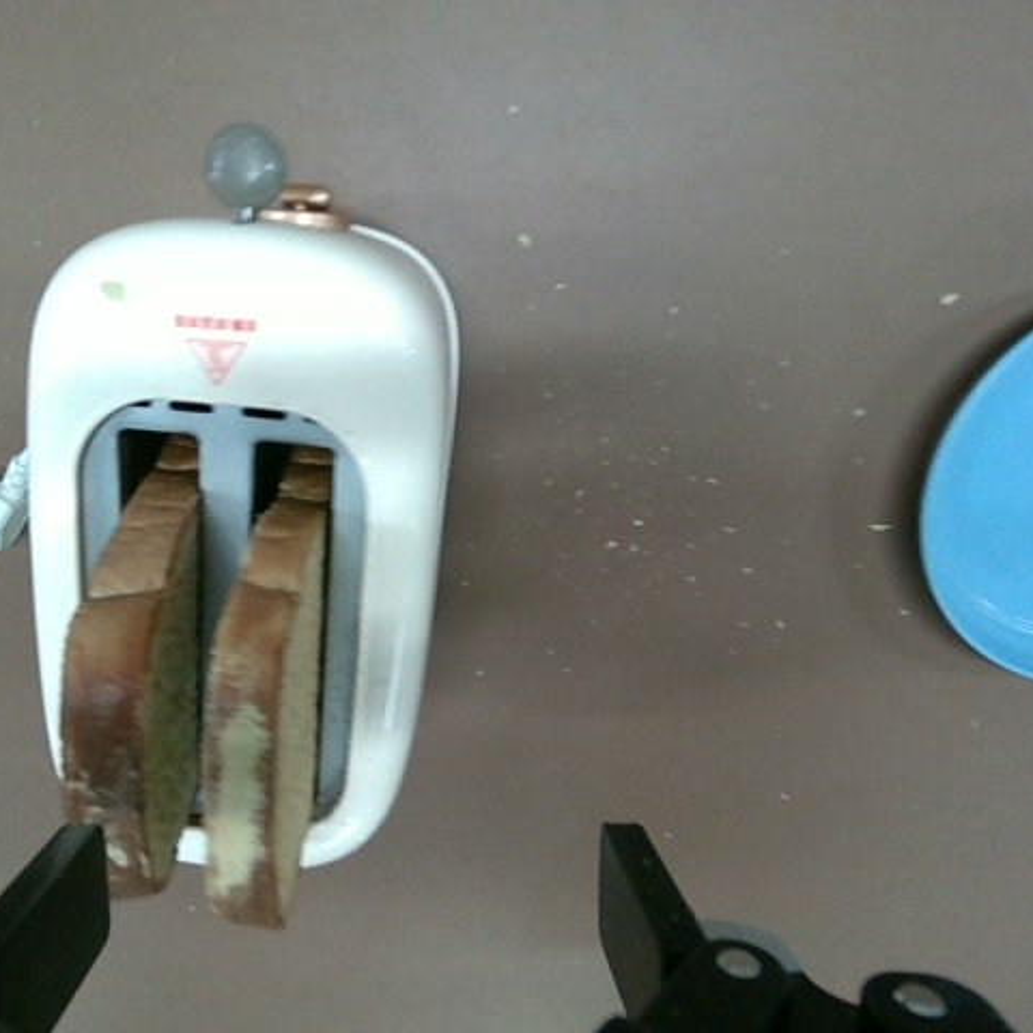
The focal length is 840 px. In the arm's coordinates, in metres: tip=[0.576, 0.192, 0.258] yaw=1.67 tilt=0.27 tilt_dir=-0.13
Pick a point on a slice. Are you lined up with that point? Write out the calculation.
Slice: at (132, 661)
Spot straight below the gripper: (396, 609)
Error right in the picture ≈ -0.058 m
Error up in the picture ≈ 0.017 m (as if seen from straight overhead; perspective puts the point's pixel below the landing spot)
Picture right, in the arm's axes = (cos(yaw), sin(yaw)) = (cos(1.67), sin(1.67)) = (-0.099, 0.995)
Picture up, in the arm's axes = (-sin(yaw), cos(yaw)) = (-0.995, -0.099)
Move = error right · picture right + error up · picture up = -0.058 · (-0.099, 0.995) + 0.017 · (-0.995, -0.099) = (-0.011, -0.059) m
Target = tip + move = (0.576, 0.192) + (-0.011, -0.059) = (0.565, 0.133) m
Length of the move = √((-0.011)² + (-0.059)²) = 0.060 m
Lined up (within 0.02 m)? 0.060 ≥ 0.02, so no
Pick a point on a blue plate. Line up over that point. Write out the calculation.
Blue plate: at (1008, 493)
Spot straight below the gripper: (396, 609)
Error right in the picture ≈ 0.286 m
Error up in the picture ≈ -0.012 m (as if seen from straight overhead; perspective puts the point's pixel above the landing spot)
Picture right, in the arm's axes = (cos(yaw), sin(yaw)) = (cos(1.67), sin(1.67)) = (-0.099, 0.995)
Picture up, in the arm's axes = (-sin(yaw), cos(yaw)) = (-0.995, -0.099)
Move = error right · picture right + error up · picture up = 0.286 · (-0.099, 0.995) + (-0.012) · (-0.995, -0.099) = (-0.016, 0.286) m
Target = tip + move = (0.576, 0.192) + (-0.016, 0.286) = (0.560, 0.478) m
Length of the move = √((-0.016)² + 0.286²) = 0.286 m
Lined up before the move (within 0.02 m)? 0.286 ≥ 0.02, so no
